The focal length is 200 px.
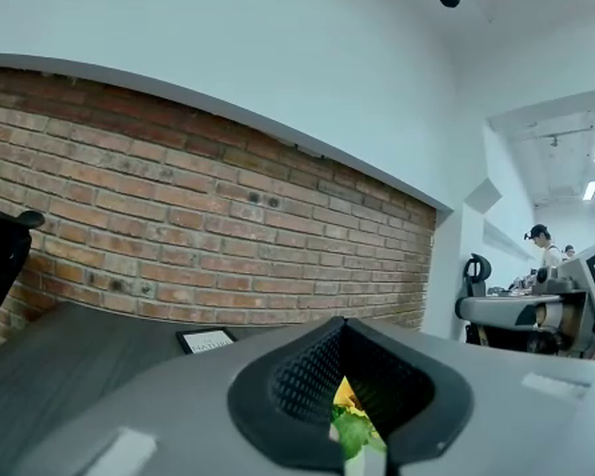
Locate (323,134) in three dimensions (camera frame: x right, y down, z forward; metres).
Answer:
(0.077, -0.349, 0.621)

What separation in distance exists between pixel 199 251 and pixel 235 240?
0.385 ft

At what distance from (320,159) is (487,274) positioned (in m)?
1.181

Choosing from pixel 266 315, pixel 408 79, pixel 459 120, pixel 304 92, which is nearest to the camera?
pixel 304 92

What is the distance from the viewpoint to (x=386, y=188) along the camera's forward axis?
920 millimetres

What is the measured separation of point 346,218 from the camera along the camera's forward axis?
0.833 m

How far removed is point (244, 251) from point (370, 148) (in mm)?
599

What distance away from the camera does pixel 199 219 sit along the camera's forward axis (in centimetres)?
62.3

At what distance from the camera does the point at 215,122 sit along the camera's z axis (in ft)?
2.004

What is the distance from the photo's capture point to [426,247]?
1.079m

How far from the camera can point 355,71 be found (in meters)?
0.657

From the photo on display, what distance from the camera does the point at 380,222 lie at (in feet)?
2.999

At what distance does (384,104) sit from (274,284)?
0.888m

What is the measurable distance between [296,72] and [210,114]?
0.322 m

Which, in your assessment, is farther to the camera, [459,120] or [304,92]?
[459,120]

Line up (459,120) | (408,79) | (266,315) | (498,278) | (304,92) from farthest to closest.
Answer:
(498,278), (459,120), (408,79), (266,315), (304,92)

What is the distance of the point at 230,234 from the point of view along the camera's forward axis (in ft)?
2.172

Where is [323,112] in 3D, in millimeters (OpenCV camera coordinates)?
(75, -432, 617)

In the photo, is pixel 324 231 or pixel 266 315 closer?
pixel 266 315

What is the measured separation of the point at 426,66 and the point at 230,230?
1.516 meters

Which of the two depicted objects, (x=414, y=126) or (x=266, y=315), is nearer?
(x=266, y=315)

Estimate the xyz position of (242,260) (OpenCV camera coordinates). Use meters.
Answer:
(-0.185, 0.076, 0.681)

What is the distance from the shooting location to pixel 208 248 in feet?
2.092
